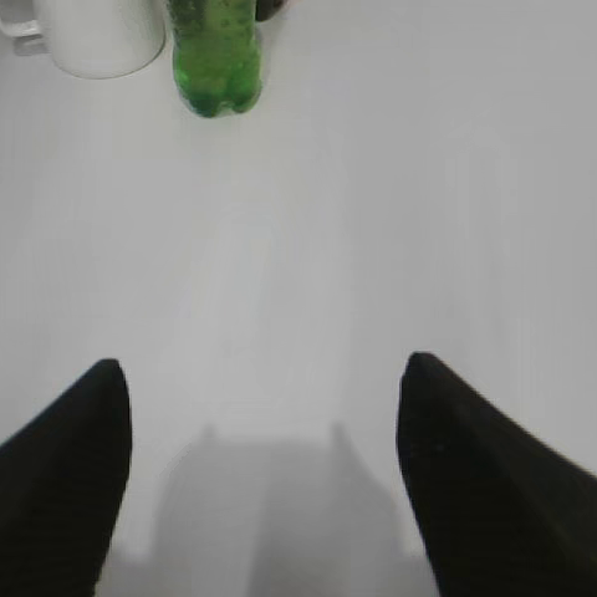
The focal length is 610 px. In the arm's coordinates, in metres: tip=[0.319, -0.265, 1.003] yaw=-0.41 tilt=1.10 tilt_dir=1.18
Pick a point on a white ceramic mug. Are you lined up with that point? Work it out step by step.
White ceramic mug: pixel (98, 35)
Going straight down, the gripper lands at: (281, 581)
Error right in the picture ≈ -0.110 m
Error up in the picture ≈ 0.323 m
Picture right, in the arm's axes = (cos(yaw), sin(yaw)) = (cos(-0.41), sin(-0.41)) = (0.917, -0.399)
Picture up, in the arm's axes = (-sin(yaw), cos(yaw)) = (0.399, 0.917)
Move = error right × picture right + error up × picture up = -0.110 × (0.917, -0.399) + 0.323 × (0.399, 0.917) = (0.028, 0.340) m
Target = tip + move = (0.319, -0.265) + (0.028, 0.340) = (0.347, 0.075) m
Length of the move = √(0.028² + 0.340²) = 0.341 m
Lined up (within 0.02 m)? 0.341 ≥ 0.02, so no
